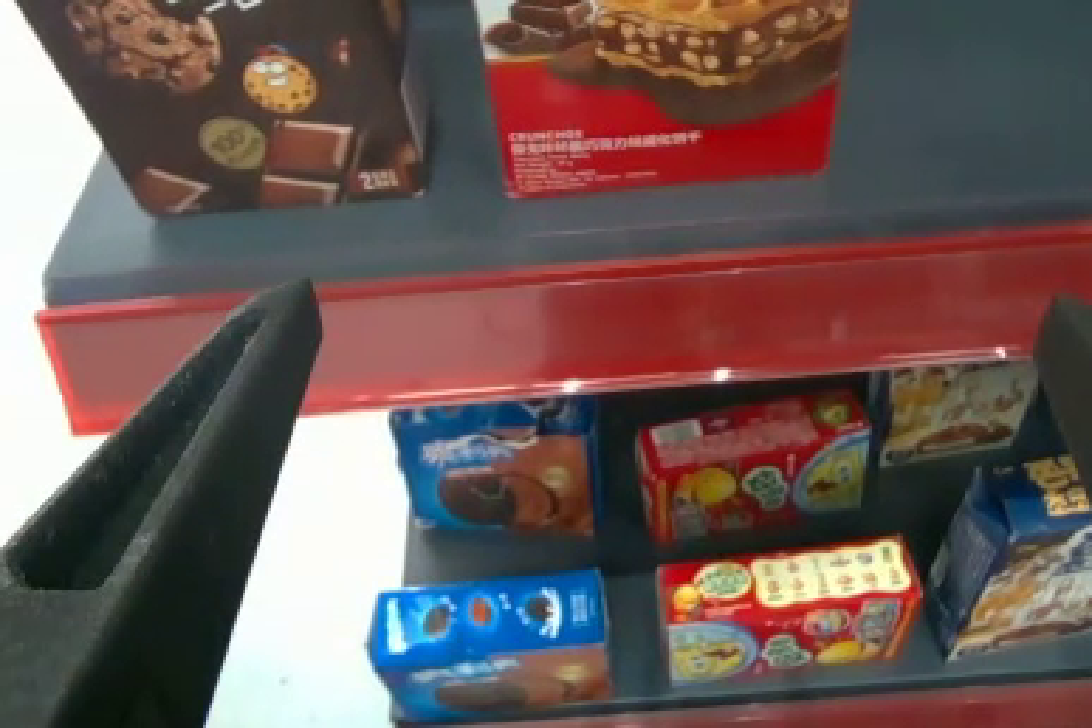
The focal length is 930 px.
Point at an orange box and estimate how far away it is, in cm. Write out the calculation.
Pixel: (783, 610)
Opposite edges: (666, 626), (921, 594)
Apparent size = sqrt((921 - 666)^2 + (626 - 594)^2) = 257 px
Actual size: about 14.7 cm
Distance from the camera = focal length * actual size / apparent size = 930 * 14.7 / 257 = 53.2 cm
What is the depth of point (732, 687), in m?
0.558
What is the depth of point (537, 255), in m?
0.264
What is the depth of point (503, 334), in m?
0.265
